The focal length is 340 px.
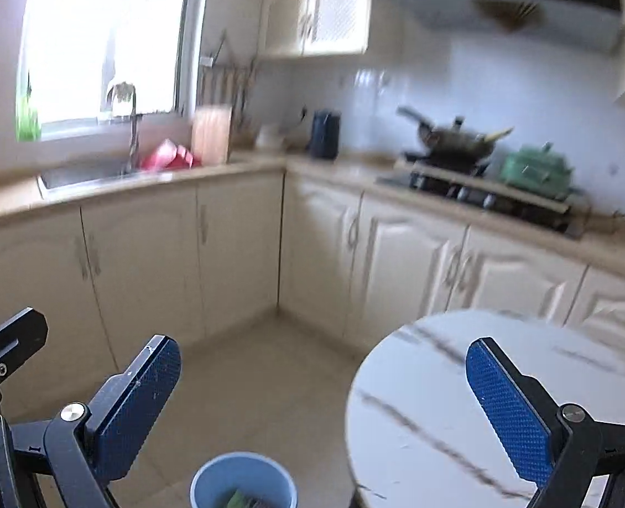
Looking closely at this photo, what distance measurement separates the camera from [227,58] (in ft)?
5.022

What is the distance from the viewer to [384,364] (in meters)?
0.458

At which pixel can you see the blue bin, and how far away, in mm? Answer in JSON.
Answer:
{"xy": [243, 502], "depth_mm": 728}

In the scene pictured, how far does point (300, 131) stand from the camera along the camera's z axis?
1955 mm

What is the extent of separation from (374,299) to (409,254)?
248mm

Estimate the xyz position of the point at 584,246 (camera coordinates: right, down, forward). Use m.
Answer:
(0.785, -0.014, 0.759)

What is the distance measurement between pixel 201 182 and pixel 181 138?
0.518 m

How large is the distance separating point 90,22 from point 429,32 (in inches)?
62.87

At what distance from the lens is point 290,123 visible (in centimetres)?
198.0

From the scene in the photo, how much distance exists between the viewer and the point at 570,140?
1.054 metres

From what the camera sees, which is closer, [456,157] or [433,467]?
[433,467]

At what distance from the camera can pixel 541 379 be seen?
0.413 metres

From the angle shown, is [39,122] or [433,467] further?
[39,122]

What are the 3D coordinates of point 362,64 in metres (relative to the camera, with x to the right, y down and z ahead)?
(0.253, -0.983, 1.570)

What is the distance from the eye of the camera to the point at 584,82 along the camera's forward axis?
92.8cm

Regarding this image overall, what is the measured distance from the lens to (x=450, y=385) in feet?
1.370

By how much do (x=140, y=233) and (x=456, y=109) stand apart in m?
1.387

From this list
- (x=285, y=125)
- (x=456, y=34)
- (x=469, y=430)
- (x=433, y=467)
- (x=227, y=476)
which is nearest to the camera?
(x=433, y=467)
